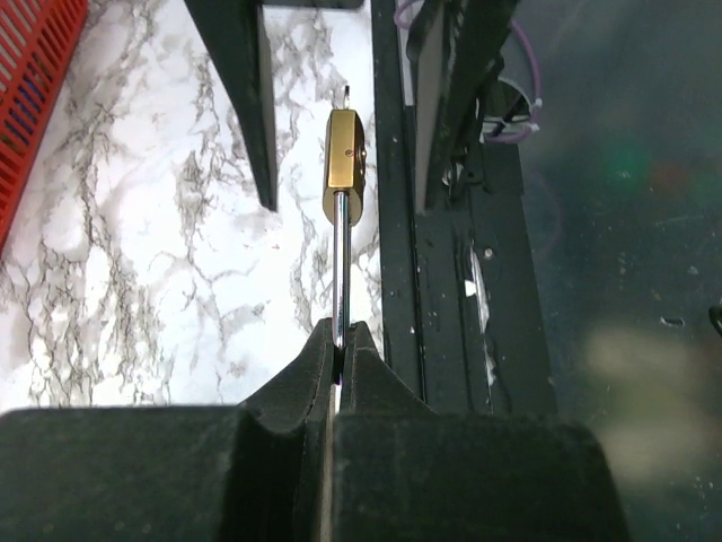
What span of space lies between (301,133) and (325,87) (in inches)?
2.83

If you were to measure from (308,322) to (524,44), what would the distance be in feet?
1.463

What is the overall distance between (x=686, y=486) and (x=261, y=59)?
489 mm

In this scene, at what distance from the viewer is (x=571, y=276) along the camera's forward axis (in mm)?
460

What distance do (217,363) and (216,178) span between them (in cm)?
20.2

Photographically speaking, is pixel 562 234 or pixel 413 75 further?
pixel 413 75

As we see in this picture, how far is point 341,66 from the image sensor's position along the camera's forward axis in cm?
54.1

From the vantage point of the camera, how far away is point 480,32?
0.127 meters

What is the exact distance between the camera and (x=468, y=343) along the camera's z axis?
43.5 centimetres

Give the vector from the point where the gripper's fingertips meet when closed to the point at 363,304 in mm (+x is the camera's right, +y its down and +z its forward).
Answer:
(6, 9, 295)

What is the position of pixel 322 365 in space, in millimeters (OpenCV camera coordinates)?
(-10, 21, 104)

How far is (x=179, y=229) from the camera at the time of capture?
1.527ft

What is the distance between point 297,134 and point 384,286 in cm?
20.5

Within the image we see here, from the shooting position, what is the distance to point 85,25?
552 millimetres

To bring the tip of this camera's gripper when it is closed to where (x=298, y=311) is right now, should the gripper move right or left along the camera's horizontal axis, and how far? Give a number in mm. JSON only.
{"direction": "left", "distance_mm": 59}

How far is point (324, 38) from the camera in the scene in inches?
21.83

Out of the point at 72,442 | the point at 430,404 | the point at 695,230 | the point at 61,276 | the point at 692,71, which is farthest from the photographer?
the point at 692,71

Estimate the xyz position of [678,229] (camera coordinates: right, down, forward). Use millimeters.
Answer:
(345, -51, 479)

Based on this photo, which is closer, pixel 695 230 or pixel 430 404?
pixel 430 404

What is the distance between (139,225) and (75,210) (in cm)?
7.4

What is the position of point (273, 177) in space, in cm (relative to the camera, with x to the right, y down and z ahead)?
(-3.3, -3.6, 16.2)

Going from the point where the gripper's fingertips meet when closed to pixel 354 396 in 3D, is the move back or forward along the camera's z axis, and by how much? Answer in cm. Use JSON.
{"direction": "back", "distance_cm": 6.4}

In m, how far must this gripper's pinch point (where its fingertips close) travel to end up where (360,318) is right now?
0.291

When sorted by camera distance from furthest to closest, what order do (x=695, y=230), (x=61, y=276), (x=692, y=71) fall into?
1. (x=692, y=71)
2. (x=695, y=230)
3. (x=61, y=276)

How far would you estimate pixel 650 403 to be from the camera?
1.376 feet

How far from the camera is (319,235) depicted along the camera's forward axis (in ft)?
1.536

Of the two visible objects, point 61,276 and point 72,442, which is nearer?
point 72,442
